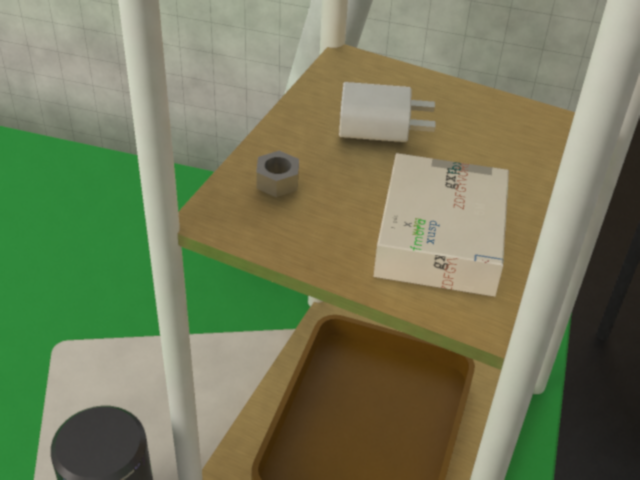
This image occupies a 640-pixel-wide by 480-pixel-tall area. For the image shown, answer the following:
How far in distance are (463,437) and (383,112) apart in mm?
327

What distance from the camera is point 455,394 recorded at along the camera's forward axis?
81.8 cm

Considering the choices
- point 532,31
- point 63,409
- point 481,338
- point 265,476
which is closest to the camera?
point 481,338

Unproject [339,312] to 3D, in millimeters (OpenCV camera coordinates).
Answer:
(19, 70, 886)

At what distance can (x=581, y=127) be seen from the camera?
0.368 meters

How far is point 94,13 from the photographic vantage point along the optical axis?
113.8 centimetres

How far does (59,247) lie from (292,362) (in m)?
0.288

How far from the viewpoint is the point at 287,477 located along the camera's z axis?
751mm

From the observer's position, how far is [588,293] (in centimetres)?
214.2

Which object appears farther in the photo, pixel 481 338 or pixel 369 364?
pixel 369 364

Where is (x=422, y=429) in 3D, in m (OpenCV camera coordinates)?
(0.088, 0.163, 0.790)

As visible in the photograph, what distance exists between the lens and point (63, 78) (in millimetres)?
1224

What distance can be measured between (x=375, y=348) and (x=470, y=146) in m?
0.292

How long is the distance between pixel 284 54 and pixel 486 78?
0.241 metres

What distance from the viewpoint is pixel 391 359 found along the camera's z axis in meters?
0.843

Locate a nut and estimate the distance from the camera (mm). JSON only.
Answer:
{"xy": [277, 173], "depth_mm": 586}

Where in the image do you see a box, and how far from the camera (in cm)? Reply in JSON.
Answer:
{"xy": [444, 225], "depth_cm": 51.9}

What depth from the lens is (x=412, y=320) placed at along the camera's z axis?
502 mm

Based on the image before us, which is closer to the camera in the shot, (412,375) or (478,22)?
(412,375)
